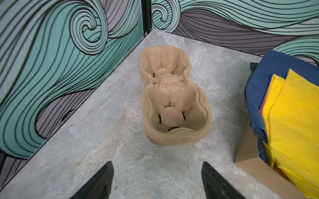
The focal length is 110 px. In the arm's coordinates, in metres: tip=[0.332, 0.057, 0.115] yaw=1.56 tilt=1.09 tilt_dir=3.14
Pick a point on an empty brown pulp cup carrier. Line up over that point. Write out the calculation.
Empty brown pulp cup carrier: at (172, 96)
Going straight down, the gripper lands at: (156, 177)
Error right in the image: about 0.030 m
Error up in the image: about 0.116 m
Image right, in the arm's axes = (cos(yaw), sin(yaw)) = (cos(1.56), sin(1.56)) = (0.011, 1.000)
Image up, in the arm's axes = (-sin(yaw), cos(yaw)) = (-1.000, 0.011)
Move = error right * image right + error up * image up = 0.030 * (0.011, 1.000) + 0.116 * (-1.000, 0.011) = (-0.116, 0.031) m
Goal = tip + move = (0.332, 0.057) + (-0.116, 0.031) = (0.216, 0.088) m
Length of the move = sqrt((-0.116)^2 + 0.031^2) = 0.120 m
Lined up before moving (within 0.02 m)? 0.120 >= 0.02, so no
